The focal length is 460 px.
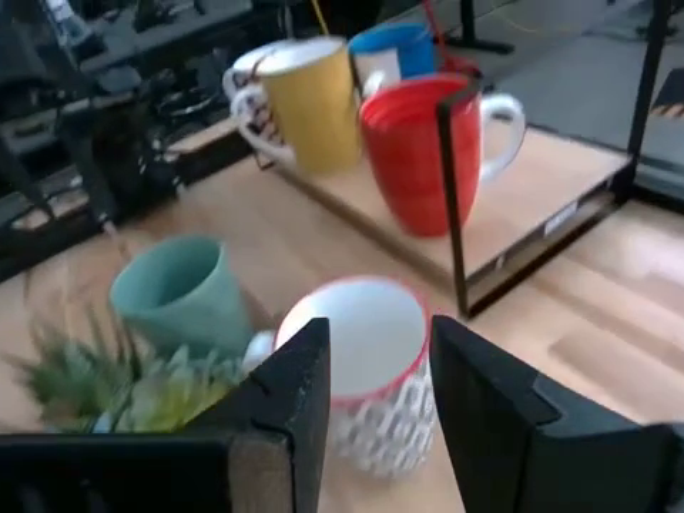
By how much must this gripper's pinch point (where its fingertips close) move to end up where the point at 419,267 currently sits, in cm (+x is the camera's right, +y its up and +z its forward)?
(6.1, 0.9, 31.3)

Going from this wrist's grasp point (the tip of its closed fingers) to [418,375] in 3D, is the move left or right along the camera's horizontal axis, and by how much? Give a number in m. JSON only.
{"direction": "right", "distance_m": 0.025}

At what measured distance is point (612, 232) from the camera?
396 mm

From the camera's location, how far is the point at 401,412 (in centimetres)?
21.5

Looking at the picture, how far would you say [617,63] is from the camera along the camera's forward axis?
2543 mm

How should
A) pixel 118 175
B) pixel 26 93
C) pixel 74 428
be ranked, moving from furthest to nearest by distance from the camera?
pixel 118 175, pixel 26 93, pixel 74 428

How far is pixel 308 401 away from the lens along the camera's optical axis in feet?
0.223

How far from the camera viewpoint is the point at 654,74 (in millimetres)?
346

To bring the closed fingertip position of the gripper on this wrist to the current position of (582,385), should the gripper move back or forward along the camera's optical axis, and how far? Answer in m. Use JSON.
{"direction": "forward", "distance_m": 0.190}

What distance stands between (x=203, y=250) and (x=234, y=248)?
14.4 cm

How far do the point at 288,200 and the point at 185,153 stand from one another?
244 mm

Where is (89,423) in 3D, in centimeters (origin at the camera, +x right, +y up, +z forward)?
(-13.8, -9.2, 24.9)

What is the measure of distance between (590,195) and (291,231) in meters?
0.295

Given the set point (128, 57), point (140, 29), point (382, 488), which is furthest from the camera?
point (140, 29)

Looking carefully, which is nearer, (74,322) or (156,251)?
(156,251)

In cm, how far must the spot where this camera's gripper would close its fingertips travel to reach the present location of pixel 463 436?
3.2

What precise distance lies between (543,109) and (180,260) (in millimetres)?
2380

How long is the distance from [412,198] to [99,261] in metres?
0.422

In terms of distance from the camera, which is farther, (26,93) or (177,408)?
(26,93)

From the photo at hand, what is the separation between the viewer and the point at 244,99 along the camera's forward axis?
0.456 metres

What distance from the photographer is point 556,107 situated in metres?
2.310

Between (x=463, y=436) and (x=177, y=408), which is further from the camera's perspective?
(x=177, y=408)

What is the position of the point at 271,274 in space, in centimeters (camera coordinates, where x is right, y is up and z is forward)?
(-7.1, -1.8, 46.6)

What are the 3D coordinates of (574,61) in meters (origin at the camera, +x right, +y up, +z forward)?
(1.349, 1.128, 2.672)

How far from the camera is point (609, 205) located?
0.420 meters

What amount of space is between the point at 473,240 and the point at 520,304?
2.44 inches

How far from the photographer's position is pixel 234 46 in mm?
908
